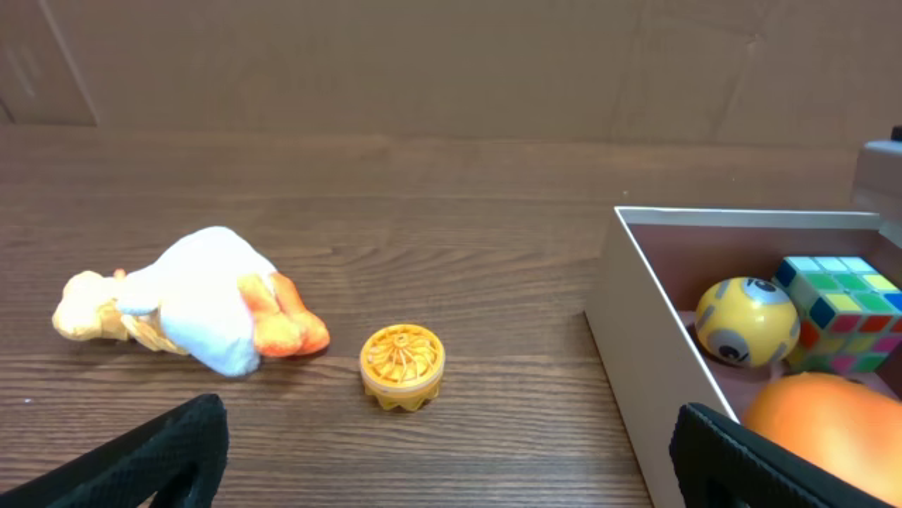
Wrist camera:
Q1. Which side is the yellow ball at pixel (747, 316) on compared to the white plush toy at pixel (207, 305) in the image, right or left? Answer in JSON.
A1. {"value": "right"}

Q2. If the robot moves its gripper to the left, does the gripper head toward the multicoloured cube at pixel (847, 298)? Answer in JSON.
A2. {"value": false}

Q3. Horizontally, does moving the gripper right lead away from the orange toy at pixel (822, 415)? Answer in JSON.
A3. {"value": false}

Q4. If someone dragged the orange toy at pixel (822, 415) to the multicoloured cube at pixel (847, 298), would that drag bring the object closer to the camera or farther from it? Answer in JSON.
A4. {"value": "farther"}

Q5. Moving the orange toy at pixel (822, 415) toward the white plush toy at pixel (207, 305): up or down, as seen in the picture? Answer in JSON.
A5. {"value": "up"}

Q6. If someone slid the orange toy at pixel (822, 415) over to the multicoloured cube at pixel (847, 298), would it travel up or down in the frame? Answer in JSON.
A6. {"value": "up"}

Q7. If a person carried the yellow ball to the orange toy at pixel (822, 415), would they be moving it farther from the camera or closer to the camera? Answer in JSON.
A7. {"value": "closer"}

